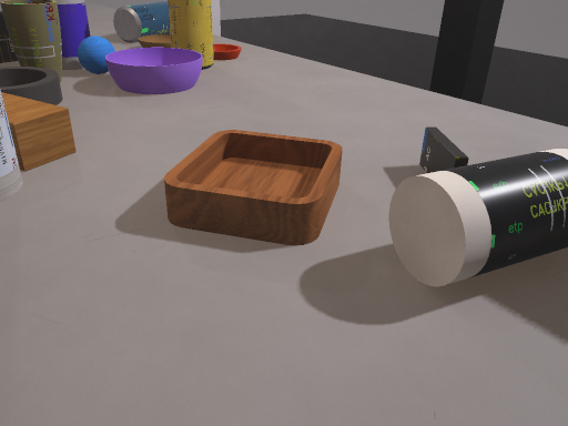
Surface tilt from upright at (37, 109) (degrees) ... 90
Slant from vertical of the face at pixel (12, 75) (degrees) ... 0
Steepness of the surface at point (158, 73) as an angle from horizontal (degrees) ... 82
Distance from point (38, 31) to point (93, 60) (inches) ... 3
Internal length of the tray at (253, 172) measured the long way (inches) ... 3
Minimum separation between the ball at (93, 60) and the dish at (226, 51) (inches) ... 5
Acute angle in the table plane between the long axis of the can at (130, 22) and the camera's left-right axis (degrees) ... 67
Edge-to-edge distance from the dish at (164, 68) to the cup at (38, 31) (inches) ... 2
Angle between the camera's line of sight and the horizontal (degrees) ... 28
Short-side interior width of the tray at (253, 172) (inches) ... 3
